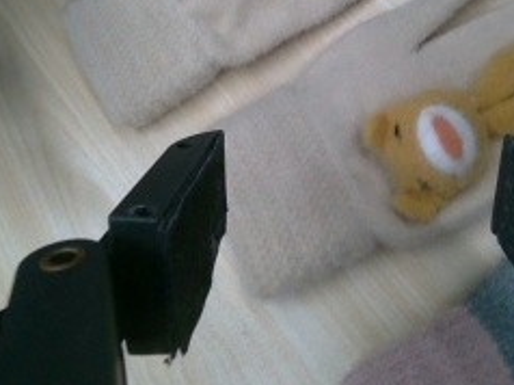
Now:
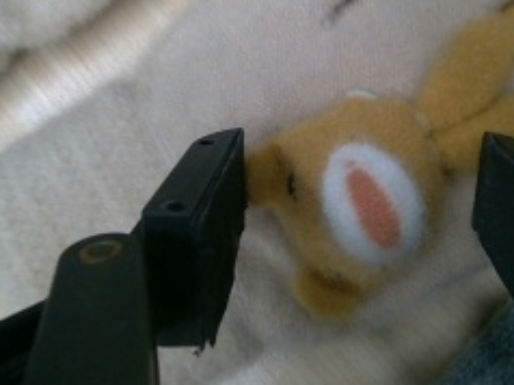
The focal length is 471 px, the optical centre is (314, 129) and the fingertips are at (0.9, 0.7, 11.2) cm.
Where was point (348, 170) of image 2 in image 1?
[432, 117]
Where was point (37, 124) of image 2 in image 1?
[226, 115]
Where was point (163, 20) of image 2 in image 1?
[308, 55]
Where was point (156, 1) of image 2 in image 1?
[305, 45]
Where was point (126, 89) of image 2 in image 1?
[291, 88]
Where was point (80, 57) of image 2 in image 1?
[256, 76]
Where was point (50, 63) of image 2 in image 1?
[236, 80]
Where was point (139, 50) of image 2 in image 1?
[295, 71]
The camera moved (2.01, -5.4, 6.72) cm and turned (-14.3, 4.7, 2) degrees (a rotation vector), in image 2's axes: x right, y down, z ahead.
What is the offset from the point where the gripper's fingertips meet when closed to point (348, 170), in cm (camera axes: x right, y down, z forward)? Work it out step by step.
Same point in image 1: (432, 117)
Lens distortion: small
Corrected for the turn = (432, 117) rotated by (14.3, -4.7, -2) degrees = (393, -6)
Disparity in y = -6 − 170 = -176 px
Pixels from centre = -6 − 129 = -135 px
Depth = (focal length × move down − pixels from centre × move ahead) ÷ disparity = (471 × (-5.4) − (-135) × 6.72) ÷ (-176) = (-2543.4 − (-907.2)) ÷ (-176) = -1636.2 ÷ (-176) = 9.3 cm
Right of the camera = (x − centre x) × depth ÷ focal length = (348 − 314) × 9.3 ÷ 471 = 0.7 cm
Down from the camera = (y − centre y) × depth ÷ focal length = (170 − 129) × 9.3 ÷ 471 = 0.8 cm
Offset = (right, down, depth) − fingertips = (0.7, 0.8, 9.3) − (0.9, 0.7, 11.2) = (-0.2, 0.1, -1.9) cm
Between the fingers? yes
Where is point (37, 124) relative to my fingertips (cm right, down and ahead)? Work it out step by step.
Same point in image 1: (226, 115)
Lens distortion: small
Corrected for the turn = (226, 115) rotated by (14.3, -4.7, -2) degrees = (178, -4)
Disparity in x = 178 − 37 = 141 px
Pixels from centre = 178 − 314 = -136 px
Depth = (focal length × move right − pixels from centre × move ahead) ÷ disparity = (471 × 2.01 − (-136) × 6.72) ÷ 141 = (946.71 − (-913.92)) ÷ 141 = 1860.63 ÷ 141 = 13.2 cm
Right of the camera = (x − centre x) × depth ÷ focal length = (37 − 314) × 13.2 ÷ 471 = -7.8 cm
Down from the camera = (y − centre y) × depth ÷ focal length = (124 − 129) × 13.2 ÷ 471 = -0.1 cm
Offset = (right, down, depth) − fingertips = (-7.8, -0.1, 13.2) − (0.9, 0.7, 11.2) = (-8.7, -0.8, 2.0) cm
Between the fingers? no
